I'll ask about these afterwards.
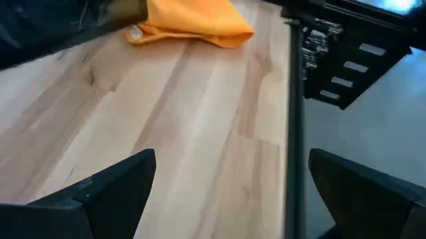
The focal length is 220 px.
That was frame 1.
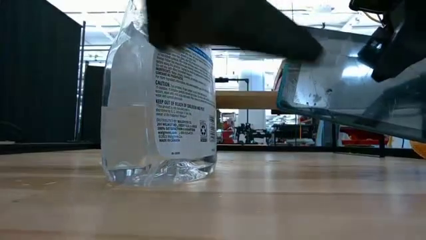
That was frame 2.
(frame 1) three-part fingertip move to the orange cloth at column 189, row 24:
Left by 0.04 meters / up by 0.08 meters / forward by 0.19 meters
